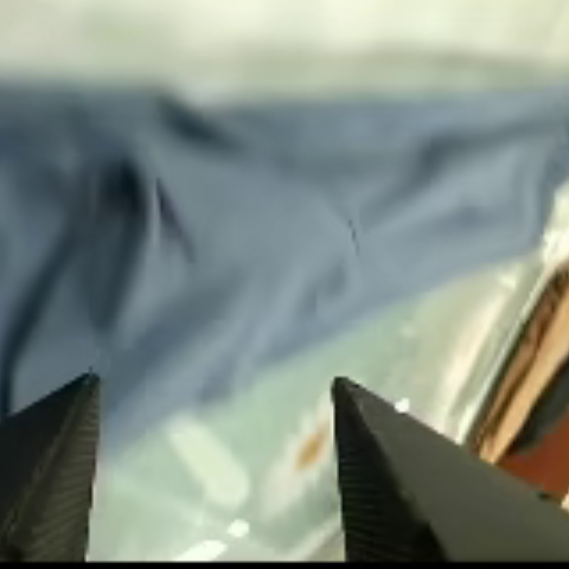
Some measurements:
Prompt: Which one is deeper in the image, the surface at x=471, y=268 or the surface at x=158, y=371?
Response: The surface at x=471, y=268

Prompt: what is distance of the surface at x=325, y=439 to the camera
Response: 619 millimeters

Prompt: closer one? the surface at x=12, y=101 / the surface at x=126, y=229
Response: The surface at x=12, y=101

Prompt: Which is more close to camera, the surface at x=62, y=104 or the surface at x=101, y=343?
Response: The surface at x=62, y=104

Prompt: Give me the direct distance from the surface at x=126, y=229 to the surface at x=471, y=268.
Response: 455 millimeters

